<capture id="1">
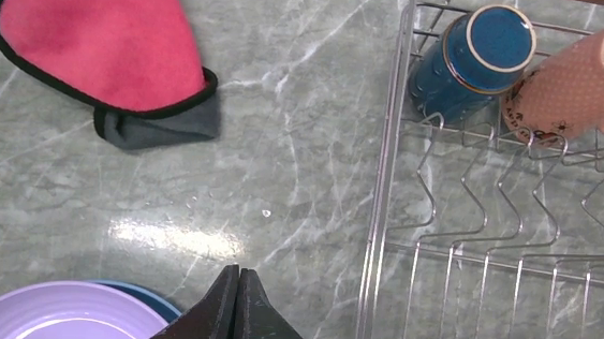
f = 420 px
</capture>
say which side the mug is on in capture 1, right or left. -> right
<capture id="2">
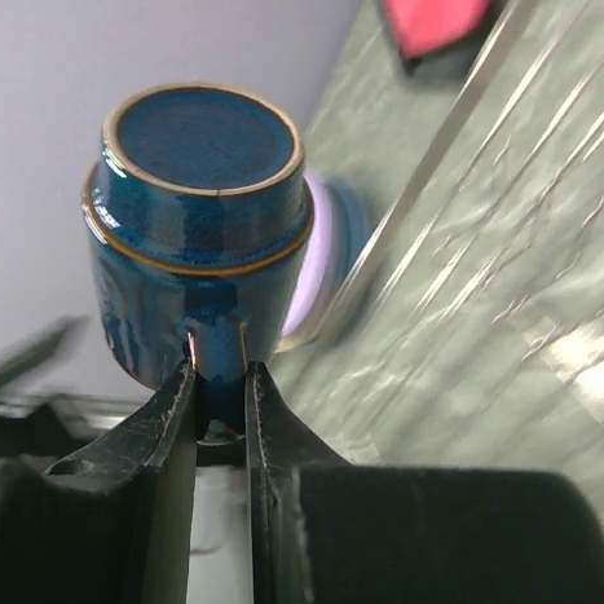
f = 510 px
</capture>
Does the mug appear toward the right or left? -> left
